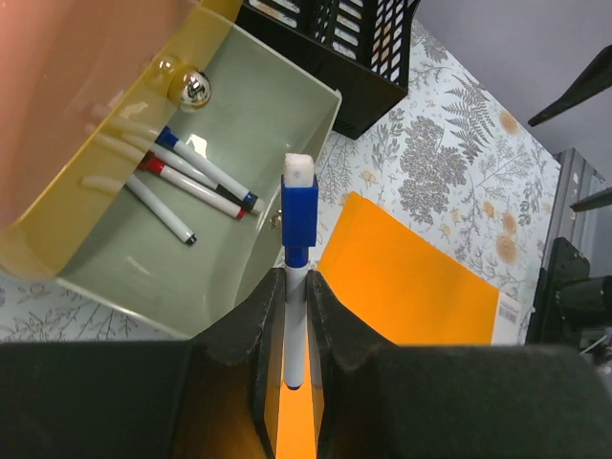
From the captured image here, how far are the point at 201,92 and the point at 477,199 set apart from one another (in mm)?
407

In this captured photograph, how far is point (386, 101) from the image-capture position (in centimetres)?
35.7

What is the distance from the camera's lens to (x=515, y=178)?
1.756 feet

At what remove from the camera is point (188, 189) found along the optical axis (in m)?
0.289

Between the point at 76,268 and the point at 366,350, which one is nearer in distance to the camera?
the point at 366,350

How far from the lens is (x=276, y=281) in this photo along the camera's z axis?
0.127m

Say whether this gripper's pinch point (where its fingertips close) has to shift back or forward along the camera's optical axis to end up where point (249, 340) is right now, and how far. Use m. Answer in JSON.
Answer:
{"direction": "back", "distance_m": 0.071}

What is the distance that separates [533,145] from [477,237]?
237 millimetres

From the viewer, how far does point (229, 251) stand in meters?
0.308

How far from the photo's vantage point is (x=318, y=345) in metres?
0.078

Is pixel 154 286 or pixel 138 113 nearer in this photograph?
pixel 138 113

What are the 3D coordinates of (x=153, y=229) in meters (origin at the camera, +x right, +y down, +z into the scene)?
(-0.106, -0.003, 0.273)

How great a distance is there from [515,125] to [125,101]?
0.604 metres

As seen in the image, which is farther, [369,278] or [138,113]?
[369,278]

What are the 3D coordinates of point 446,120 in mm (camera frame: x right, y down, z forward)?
(199, -152, 503)

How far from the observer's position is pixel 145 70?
14.3 centimetres

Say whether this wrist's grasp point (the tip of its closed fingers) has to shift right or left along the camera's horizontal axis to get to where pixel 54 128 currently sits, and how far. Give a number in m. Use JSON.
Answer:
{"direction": "left", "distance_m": 0.066}

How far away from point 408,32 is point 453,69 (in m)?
0.211

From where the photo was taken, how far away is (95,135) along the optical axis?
0.130 metres

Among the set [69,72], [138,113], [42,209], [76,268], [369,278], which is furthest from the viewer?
[369,278]

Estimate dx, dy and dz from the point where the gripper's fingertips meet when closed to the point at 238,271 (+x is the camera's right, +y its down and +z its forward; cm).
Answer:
(-4.8, 1.3, 15.9)

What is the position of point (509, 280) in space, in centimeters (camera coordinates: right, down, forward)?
(26.4, 6.0, 46.6)

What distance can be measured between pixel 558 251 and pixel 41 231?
598mm

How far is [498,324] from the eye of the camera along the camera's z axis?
43.4cm

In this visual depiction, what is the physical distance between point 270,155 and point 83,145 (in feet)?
0.681

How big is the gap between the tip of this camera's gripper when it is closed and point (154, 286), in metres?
0.150

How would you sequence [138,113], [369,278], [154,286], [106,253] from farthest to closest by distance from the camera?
[369,278], [154,286], [106,253], [138,113]
